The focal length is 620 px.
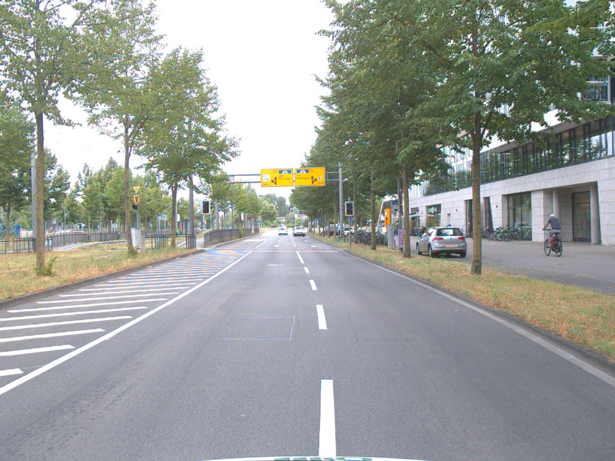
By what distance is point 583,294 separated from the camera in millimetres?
12367

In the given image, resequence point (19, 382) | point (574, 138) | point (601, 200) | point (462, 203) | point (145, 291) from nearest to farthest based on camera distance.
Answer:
point (19, 382), point (145, 291), point (601, 200), point (574, 138), point (462, 203)

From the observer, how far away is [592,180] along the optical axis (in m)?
37.3

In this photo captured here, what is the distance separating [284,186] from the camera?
202 ft

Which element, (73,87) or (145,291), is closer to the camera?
(145,291)

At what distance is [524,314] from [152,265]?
1703 centimetres

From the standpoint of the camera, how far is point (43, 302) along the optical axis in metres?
12.7

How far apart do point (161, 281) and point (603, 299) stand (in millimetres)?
11476

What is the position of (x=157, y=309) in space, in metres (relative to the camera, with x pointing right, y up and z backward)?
(-2.78, -1.40, -11.44)

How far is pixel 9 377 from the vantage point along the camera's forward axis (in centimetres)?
621

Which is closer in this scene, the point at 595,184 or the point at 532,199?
the point at 595,184

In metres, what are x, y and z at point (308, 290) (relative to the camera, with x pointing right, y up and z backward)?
(0.02, -1.38, -15.00)

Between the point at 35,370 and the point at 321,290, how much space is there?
8.87m

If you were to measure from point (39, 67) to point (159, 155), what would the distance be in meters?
19.8

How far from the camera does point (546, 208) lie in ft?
148

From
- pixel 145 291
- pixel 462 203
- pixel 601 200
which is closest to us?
pixel 145 291

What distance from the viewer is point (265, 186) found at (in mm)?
61474

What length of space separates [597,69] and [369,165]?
62.7 feet

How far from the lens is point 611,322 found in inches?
337

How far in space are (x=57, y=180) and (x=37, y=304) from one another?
68.4 m

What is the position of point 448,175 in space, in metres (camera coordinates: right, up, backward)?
(5.95, 2.21, -26.39)

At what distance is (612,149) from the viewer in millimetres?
35311

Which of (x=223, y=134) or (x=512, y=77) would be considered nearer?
(x=512, y=77)
